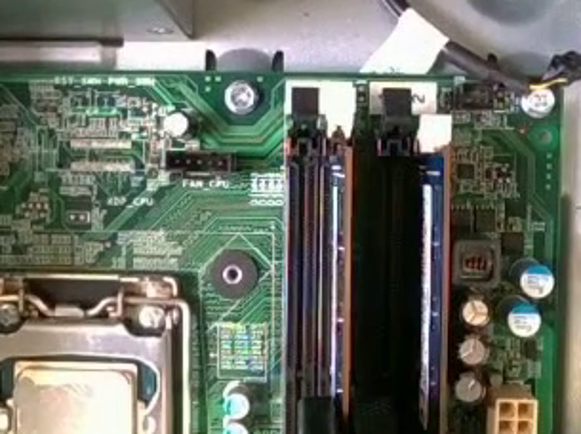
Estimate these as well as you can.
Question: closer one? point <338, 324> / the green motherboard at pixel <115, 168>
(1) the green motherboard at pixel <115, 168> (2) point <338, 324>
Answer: (2)

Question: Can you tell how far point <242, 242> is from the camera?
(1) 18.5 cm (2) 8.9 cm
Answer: (1)

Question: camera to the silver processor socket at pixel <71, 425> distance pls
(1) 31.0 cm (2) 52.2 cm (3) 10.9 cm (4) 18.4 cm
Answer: (4)

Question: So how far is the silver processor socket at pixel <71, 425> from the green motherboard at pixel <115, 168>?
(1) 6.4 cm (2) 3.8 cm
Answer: (1)

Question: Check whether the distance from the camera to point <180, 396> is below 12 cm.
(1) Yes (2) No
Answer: (2)

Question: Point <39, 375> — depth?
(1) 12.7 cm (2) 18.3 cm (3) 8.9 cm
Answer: (2)

